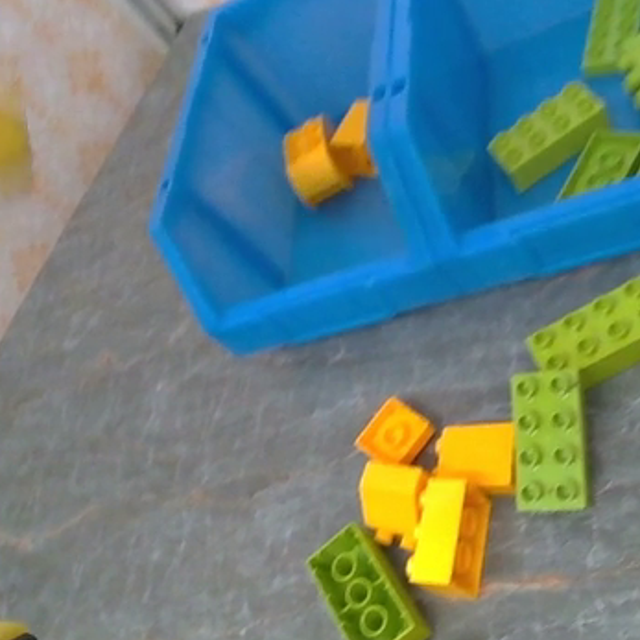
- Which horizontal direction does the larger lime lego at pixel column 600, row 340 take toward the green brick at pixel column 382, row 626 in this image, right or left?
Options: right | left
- left
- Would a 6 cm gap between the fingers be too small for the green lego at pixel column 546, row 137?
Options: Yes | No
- No
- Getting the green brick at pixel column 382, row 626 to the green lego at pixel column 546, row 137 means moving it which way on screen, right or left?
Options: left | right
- right
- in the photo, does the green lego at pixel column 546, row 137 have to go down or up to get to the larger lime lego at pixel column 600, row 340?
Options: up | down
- down
